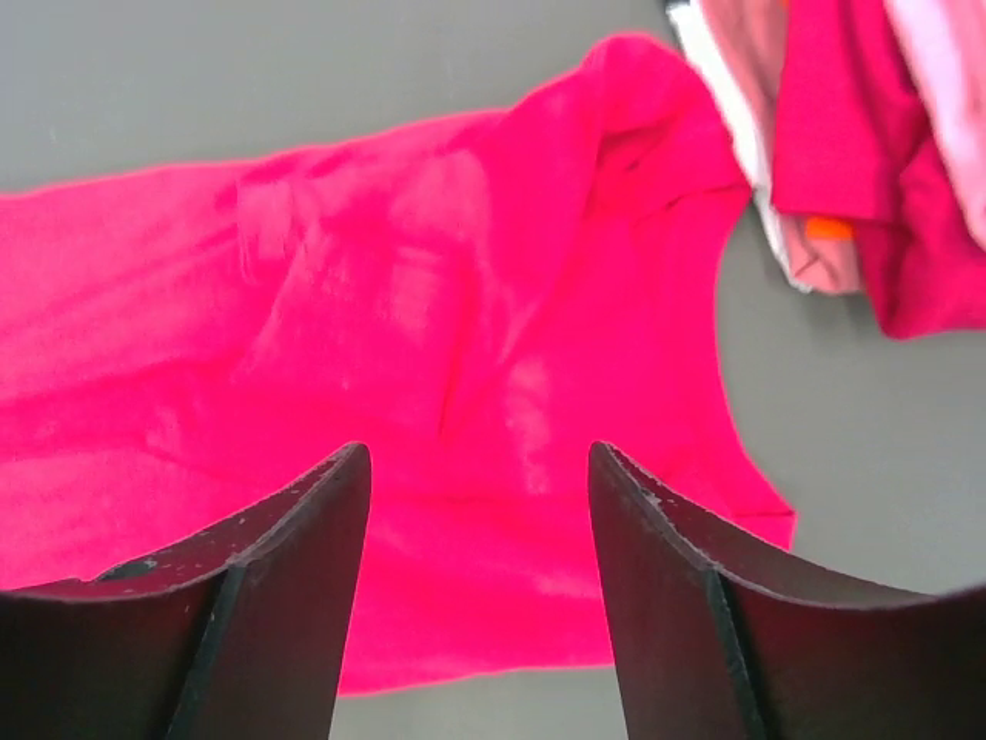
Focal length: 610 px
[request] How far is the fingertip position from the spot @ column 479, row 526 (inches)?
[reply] ~3.6 inches.
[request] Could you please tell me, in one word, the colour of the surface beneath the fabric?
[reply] Grey
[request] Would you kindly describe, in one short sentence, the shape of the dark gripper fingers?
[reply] They are wedge-like and taper towards their tips.
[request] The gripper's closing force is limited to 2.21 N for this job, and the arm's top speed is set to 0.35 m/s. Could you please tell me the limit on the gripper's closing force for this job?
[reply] 2.21 N
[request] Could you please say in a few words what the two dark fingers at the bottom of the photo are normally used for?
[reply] Gripping and holding objects
